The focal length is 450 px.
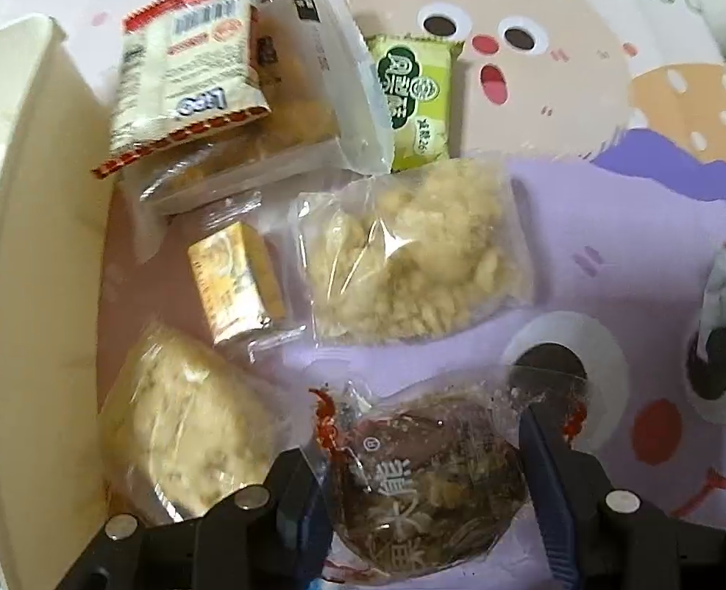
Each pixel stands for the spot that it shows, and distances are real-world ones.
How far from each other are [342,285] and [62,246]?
0.381 feet

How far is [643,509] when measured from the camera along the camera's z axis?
6.4 cm

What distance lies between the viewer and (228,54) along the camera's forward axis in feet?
0.469

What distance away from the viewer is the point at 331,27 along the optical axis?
16.9cm

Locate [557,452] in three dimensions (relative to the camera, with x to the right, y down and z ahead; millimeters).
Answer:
(41, 34, 86)

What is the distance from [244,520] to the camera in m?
0.072

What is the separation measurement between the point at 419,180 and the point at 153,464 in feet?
0.489

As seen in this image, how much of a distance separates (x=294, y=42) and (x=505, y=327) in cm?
14.9

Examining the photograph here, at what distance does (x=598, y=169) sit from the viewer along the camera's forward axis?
0.202 metres

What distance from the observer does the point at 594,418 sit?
0.601ft

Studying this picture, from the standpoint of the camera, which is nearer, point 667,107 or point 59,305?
point 59,305

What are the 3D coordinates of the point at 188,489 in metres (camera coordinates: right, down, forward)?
(-0.066, 0.070, 0.147)

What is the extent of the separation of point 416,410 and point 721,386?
0.198 metres

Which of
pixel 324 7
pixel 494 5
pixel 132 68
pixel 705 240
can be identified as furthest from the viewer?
pixel 494 5

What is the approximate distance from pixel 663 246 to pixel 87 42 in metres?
0.361

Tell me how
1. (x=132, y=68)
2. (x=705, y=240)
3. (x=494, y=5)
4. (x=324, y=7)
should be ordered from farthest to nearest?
(x=494, y=5) → (x=705, y=240) → (x=324, y=7) → (x=132, y=68)

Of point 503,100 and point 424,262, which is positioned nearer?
point 424,262

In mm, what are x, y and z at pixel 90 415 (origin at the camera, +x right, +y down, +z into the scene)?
(-124, 52, 171)

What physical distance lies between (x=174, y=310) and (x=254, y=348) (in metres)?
0.041

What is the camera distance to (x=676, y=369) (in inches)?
7.34

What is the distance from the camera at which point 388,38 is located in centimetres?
19.2

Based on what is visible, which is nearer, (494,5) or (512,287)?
(512,287)

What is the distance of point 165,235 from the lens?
0.587 ft
